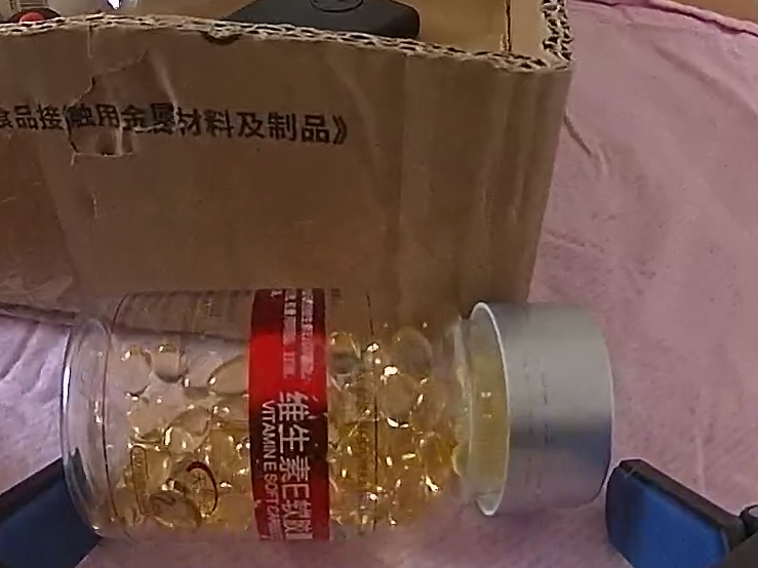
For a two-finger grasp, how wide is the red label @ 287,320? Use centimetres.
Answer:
1.2 centimetres
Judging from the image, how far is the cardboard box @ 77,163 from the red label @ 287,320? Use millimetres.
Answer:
53 millimetres
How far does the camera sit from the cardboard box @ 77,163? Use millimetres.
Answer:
141 millimetres
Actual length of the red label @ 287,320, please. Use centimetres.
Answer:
4.4 centimetres
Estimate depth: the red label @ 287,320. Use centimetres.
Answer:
13.1 centimetres
